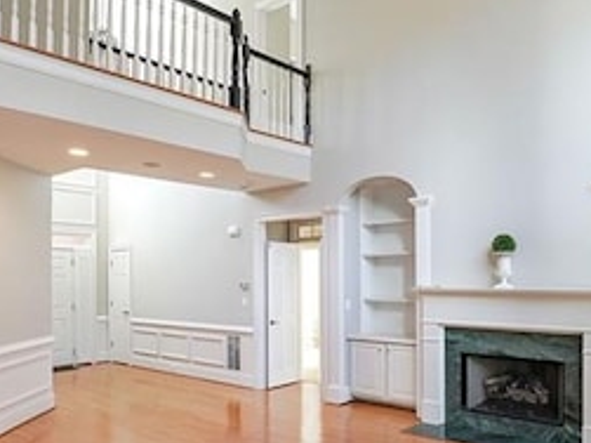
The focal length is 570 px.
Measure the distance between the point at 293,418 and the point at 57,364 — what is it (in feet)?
17.3

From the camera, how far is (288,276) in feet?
25.5

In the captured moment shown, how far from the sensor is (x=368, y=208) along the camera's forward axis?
6836 mm

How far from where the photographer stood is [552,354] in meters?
4.64

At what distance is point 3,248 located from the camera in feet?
18.9

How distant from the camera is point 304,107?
7.20 meters

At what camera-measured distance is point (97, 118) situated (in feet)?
15.7

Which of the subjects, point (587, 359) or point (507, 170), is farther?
point (507, 170)

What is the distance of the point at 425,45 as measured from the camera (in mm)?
6107

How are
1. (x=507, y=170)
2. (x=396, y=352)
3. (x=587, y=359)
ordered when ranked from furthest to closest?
1. (x=396, y=352)
2. (x=507, y=170)
3. (x=587, y=359)

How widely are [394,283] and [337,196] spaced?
1.23 m

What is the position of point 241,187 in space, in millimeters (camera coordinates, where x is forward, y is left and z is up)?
(7503, 600, 380)

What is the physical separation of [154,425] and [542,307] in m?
3.96

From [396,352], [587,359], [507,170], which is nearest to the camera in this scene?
[587,359]

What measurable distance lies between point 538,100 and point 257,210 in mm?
3842

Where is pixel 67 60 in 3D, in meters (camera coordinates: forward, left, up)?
(4.64, 1.61, 1.14)

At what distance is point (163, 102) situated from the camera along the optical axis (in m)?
5.20

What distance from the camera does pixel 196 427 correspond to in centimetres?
560

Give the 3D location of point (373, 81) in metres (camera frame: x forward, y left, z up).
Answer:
(6.57, -0.95, 1.54)

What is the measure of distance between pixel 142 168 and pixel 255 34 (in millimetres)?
3046

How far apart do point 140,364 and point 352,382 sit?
4.30 metres

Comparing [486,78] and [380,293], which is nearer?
[486,78]

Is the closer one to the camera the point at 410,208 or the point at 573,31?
the point at 573,31
